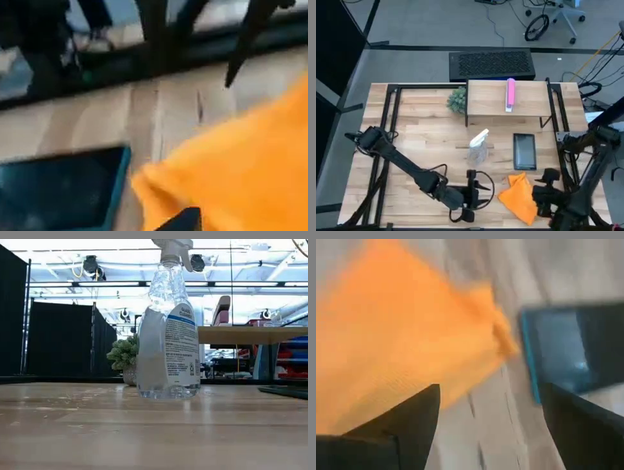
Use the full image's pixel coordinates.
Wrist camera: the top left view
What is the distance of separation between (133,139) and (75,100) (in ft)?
0.436

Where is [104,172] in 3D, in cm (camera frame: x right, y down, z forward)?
(-4.7, 5.7, 40.1)

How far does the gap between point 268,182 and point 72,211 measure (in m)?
0.185

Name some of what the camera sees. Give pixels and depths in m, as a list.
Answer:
- tablet (21, 198): 0.409 m
- orange cloth (279, 172): 0.283 m

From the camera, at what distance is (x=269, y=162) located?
0.290m

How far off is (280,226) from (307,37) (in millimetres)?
293

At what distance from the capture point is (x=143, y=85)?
0.521 m

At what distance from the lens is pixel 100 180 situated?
15.48 inches

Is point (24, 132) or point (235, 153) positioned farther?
point (24, 132)

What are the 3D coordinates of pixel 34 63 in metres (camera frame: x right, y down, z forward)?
(-0.139, -0.061, 0.523)

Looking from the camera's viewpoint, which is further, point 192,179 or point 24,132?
point 24,132

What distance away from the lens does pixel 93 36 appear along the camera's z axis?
60.7 cm

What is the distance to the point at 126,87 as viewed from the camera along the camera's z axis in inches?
20.74

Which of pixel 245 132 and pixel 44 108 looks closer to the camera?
pixel 245 132

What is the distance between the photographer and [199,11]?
0.457m

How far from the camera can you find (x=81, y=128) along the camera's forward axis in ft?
1.581

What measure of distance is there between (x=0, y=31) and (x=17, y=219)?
0.220 metres

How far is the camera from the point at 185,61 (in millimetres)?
502
